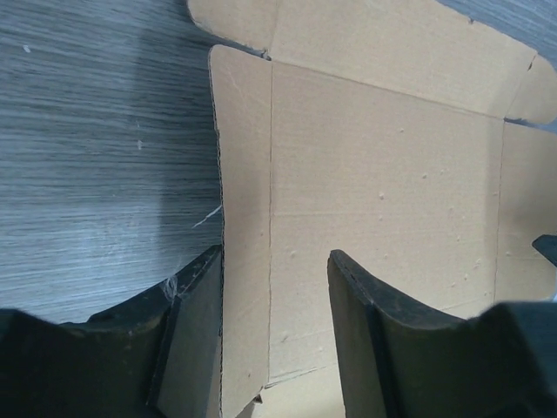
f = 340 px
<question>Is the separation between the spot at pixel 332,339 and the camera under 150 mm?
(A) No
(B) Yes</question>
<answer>A</answer>
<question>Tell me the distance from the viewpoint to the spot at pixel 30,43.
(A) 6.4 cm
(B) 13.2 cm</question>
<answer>B</answer>
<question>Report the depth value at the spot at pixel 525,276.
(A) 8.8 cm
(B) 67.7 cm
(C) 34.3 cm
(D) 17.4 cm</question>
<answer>C</answer>
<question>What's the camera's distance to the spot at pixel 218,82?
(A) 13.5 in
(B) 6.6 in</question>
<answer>B</answer>
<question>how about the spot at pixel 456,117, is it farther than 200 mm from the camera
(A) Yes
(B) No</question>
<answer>A</answer>
